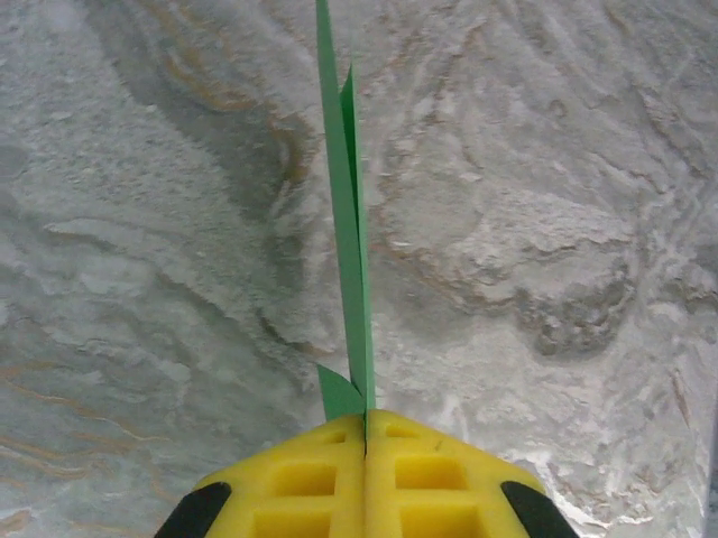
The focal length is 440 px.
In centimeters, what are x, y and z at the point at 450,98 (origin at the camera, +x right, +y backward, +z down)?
(4.8, -23.3, -9.1)

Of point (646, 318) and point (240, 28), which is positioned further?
point (646, 318)

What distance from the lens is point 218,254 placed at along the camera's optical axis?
17.8 cm

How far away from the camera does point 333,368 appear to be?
202mm

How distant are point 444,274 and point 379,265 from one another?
0.04 m

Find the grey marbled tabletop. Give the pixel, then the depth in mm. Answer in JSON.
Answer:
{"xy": [561, 224], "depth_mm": 273}

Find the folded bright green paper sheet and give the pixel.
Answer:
(350, 224)

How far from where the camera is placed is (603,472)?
0.957ft

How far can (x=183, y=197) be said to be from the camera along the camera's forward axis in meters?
0.17

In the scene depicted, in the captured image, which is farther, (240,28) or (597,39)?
(597,39)

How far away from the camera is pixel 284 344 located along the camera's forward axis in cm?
19.1

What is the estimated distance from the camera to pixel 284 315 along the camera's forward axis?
191 mm

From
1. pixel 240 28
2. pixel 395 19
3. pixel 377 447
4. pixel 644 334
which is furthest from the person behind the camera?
pixel 644 334

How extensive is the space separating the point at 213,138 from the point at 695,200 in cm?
36.7

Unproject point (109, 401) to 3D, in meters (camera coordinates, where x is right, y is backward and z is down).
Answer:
(-0.093, -0.160, 0.049)

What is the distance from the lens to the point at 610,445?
0.969 feet

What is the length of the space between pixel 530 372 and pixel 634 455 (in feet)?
0.42

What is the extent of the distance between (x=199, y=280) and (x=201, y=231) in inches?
0.78

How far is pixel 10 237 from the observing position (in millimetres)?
147
